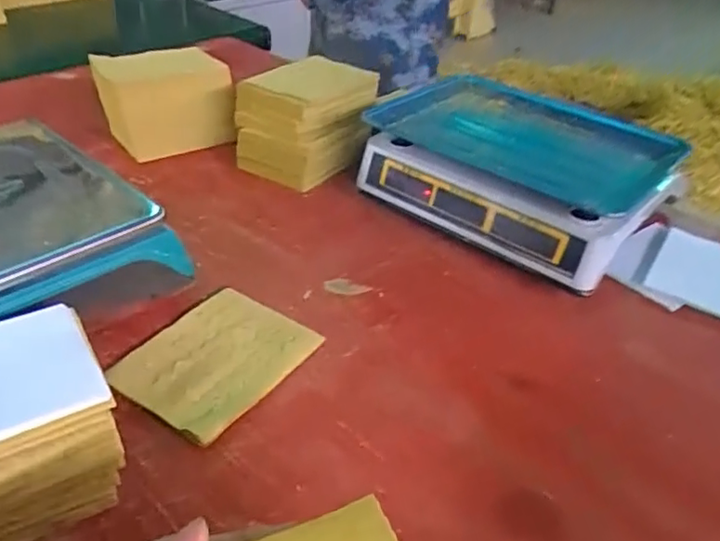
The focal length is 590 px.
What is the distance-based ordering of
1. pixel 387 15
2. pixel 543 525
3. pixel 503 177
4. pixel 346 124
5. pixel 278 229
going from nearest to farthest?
1. pixel 543 525
2. pixel 503 177
3. pixel 278 229
4. pixel 346 124
5. pixel 387 15

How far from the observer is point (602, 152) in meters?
0.689

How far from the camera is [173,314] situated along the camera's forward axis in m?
0.570

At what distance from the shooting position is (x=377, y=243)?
2.267 ft

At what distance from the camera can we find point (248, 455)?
0.448 metres

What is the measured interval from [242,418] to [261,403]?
2.4 centimetres

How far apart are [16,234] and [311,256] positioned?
29.9cm

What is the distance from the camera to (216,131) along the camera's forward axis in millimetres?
836

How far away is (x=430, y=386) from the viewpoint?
0.514 metres

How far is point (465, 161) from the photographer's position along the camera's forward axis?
2.163ft

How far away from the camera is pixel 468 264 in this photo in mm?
661

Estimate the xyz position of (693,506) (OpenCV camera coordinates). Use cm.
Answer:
(25.1, 17.7, 44.1)

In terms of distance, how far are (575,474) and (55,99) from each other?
3.037 ft

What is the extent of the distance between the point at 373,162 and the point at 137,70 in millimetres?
385

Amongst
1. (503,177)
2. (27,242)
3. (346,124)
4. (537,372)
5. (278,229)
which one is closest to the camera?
(27,242)

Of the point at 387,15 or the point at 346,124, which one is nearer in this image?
the point at 346,124

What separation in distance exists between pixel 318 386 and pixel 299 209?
30.0cm

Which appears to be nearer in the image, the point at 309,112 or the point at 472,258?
the point at 472,258

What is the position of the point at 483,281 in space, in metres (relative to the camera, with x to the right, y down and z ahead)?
(0.134, 0.012, 0.636)

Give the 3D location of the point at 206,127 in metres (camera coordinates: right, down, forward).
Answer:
(-0.217, -0.202, 0.828)

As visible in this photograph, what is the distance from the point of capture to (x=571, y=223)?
2.010ft

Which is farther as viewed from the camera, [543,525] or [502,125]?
[502,125]

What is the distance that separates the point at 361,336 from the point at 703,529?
309 millimetres
